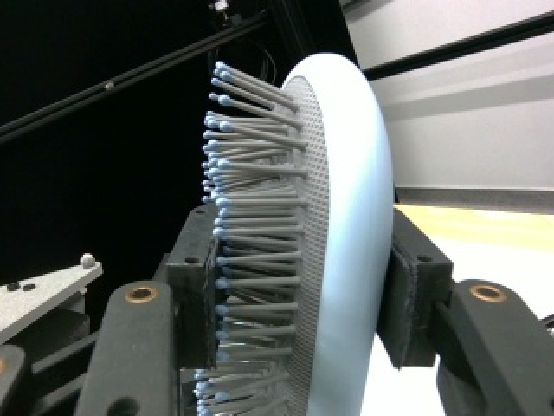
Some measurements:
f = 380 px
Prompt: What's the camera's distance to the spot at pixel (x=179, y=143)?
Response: About 52.5 inches.

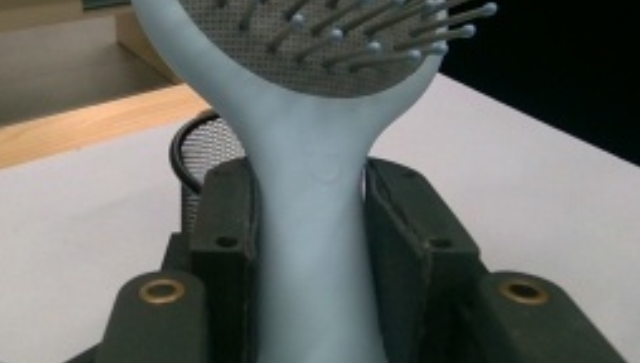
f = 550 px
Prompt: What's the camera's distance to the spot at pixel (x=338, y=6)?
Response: About 3.3 inches.

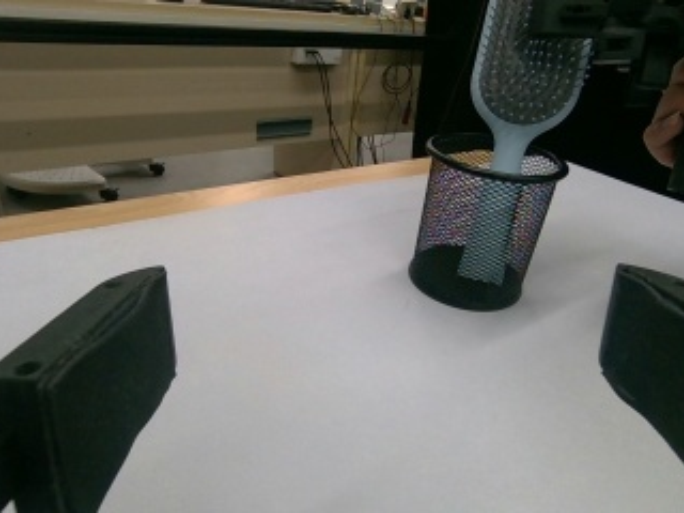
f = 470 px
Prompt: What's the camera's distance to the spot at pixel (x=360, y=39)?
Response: About 49.6 inches.

